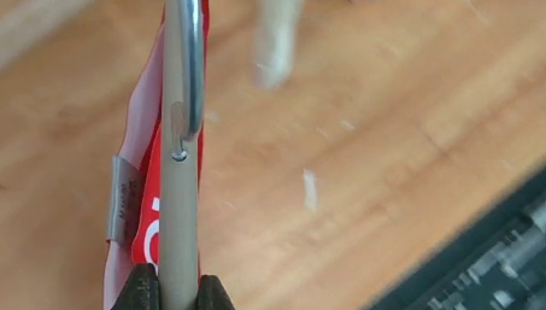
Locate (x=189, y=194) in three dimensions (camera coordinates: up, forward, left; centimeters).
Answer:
(-1.0, 13.1, 2.1)

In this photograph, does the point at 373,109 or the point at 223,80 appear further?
the point at 373,109

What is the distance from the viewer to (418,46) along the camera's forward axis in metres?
0.539

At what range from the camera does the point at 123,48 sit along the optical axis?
0.443 meters

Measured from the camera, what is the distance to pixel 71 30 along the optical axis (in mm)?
432

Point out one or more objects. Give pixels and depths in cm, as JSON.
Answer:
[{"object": "metal clip", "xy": [122, 200], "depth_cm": 18.7}]

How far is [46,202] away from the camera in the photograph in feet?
1.285

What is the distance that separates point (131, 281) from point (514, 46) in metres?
0.545

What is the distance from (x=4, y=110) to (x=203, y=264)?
0.205 metres

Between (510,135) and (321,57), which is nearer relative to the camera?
(321,57)

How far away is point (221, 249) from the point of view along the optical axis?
0.429 meters

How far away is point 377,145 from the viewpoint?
1.638ft

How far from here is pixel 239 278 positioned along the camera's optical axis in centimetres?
42.8

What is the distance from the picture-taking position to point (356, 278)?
1.515 ft

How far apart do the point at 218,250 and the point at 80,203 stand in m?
0.120

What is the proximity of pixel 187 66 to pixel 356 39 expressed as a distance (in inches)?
16.02

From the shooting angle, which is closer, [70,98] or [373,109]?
[70,98]

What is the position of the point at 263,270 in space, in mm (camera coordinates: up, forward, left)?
(-98, 436, 9)
